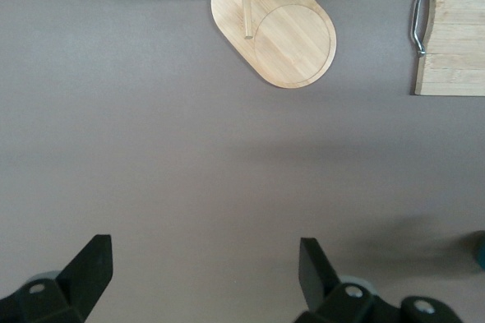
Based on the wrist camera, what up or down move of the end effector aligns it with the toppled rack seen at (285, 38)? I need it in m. 0.183 metres up
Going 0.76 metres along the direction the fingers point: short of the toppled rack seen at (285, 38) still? no
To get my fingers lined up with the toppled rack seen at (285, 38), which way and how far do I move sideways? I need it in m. 0.102 metres right
